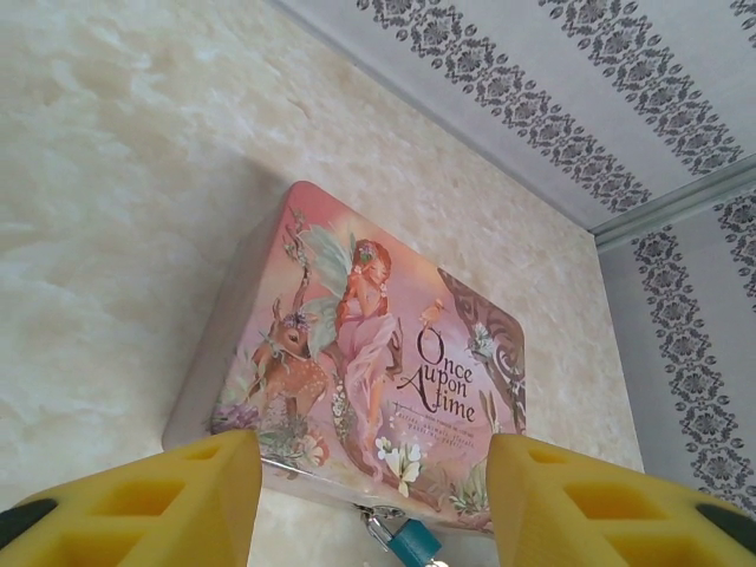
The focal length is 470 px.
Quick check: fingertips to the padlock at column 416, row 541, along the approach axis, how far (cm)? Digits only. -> 12.3
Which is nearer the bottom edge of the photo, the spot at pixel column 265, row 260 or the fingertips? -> The fingertips
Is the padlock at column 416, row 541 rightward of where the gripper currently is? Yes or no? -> Yes
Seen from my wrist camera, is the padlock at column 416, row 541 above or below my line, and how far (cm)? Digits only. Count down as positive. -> 20.0
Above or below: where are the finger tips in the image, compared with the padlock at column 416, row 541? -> Above
